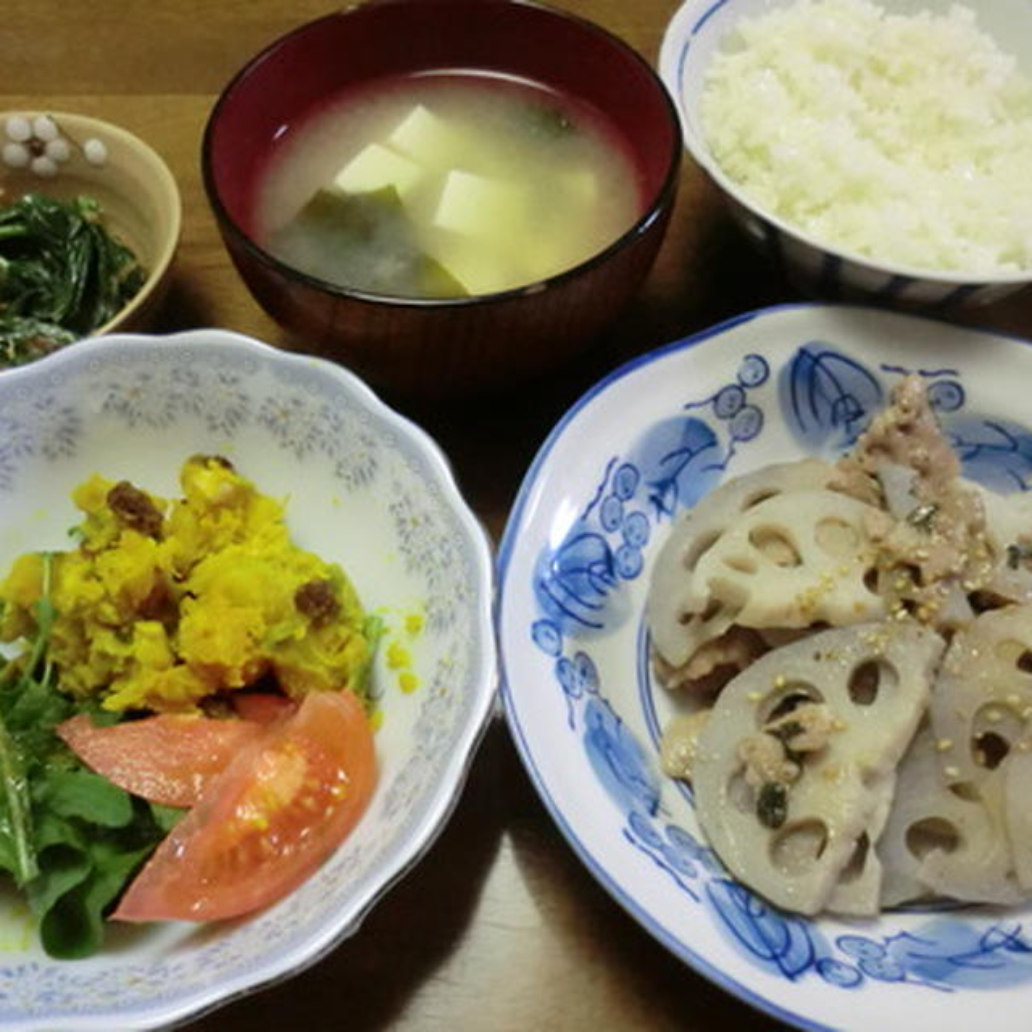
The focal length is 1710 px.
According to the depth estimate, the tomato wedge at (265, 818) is 33.7 cm from the camera.
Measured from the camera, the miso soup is 43.5 cm away.
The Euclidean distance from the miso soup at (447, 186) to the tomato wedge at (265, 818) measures 17.7 cm.
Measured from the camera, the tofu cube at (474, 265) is 42.0 cm away.
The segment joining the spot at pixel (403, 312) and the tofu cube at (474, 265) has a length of 5.4 cm.
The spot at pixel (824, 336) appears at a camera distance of 40.5 cm.
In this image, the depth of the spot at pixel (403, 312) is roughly 37.1 cm.
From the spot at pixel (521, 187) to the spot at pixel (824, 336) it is 8.9 cm.
